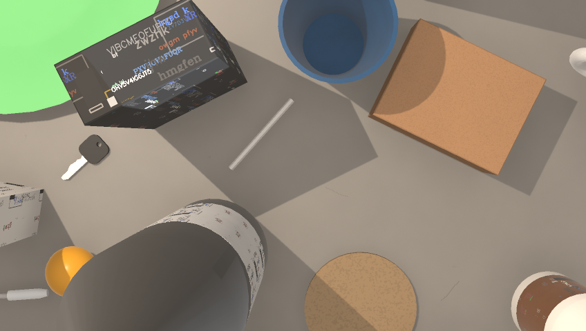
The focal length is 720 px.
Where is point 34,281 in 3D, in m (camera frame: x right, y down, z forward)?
(-0.209, 0.094, 0.583)

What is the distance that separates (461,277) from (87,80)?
0.333 meters

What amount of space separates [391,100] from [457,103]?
48 mm

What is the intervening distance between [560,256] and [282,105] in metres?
0.251

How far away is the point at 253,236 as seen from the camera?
20.18 inches

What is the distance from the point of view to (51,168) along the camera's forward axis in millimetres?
579

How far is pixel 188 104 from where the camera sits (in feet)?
1.729

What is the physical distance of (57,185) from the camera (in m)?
0.579

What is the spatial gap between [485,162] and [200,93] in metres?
0.210

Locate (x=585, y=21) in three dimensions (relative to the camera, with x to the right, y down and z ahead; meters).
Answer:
(0.229, -0.113, 0.563)

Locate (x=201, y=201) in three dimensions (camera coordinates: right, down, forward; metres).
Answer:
(-0.072, 0.028, 0.563)

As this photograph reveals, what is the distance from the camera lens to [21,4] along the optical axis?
570 millimetres

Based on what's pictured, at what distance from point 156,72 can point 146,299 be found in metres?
0.141

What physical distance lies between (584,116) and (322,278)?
0.798ft

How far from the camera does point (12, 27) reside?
57.1 cm

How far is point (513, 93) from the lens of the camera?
51.7 centimetres

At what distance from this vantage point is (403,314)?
57.1cm

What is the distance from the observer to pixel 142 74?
0.396 meters
